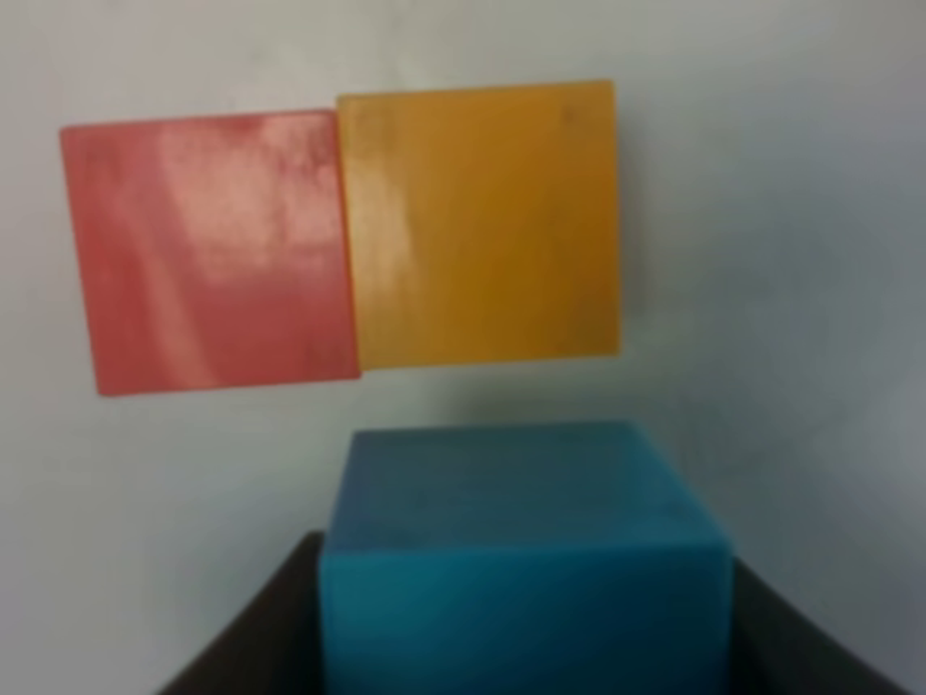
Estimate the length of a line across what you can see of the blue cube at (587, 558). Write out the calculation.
Physical span ≈ 4.8 cm
Opposite edges: (321, 558), (731, 558)
Apparent span = 731 - 321 = 410 px
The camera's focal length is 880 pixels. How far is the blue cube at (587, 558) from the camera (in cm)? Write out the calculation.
Distance = focal length · physical span / apparent span = 880 · 4.8 / 410 = 10.3 cm
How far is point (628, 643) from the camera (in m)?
0.105
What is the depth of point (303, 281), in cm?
13.7
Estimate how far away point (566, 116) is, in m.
0.133
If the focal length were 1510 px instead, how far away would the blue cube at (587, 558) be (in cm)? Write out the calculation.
Distance = focal length · physical span / apparent span = 1510 · 4.8 / 410 = 17.7 cm
